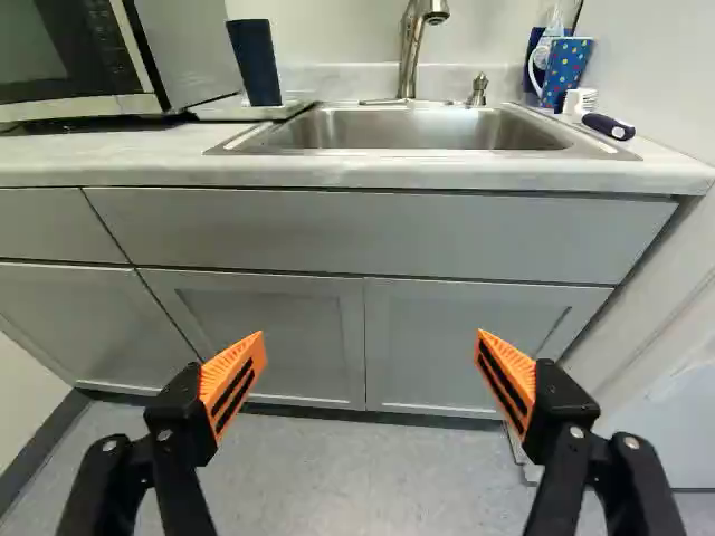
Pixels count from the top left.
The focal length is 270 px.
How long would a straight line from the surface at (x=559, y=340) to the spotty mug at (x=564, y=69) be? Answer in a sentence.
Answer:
The distance of the surface at (x=559, y=340) from the spotty mug at (x=564, y=69) is about 24.4 inches.
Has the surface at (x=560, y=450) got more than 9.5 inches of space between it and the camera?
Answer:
No.
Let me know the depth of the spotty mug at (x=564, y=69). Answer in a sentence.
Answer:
The camera depth at the spotty mug at (x=564, y=69) is 23.8 inches.
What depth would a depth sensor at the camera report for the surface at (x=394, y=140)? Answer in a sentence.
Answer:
From the lens, the surface at (x=394, y=140) is about 29.8 inches away.
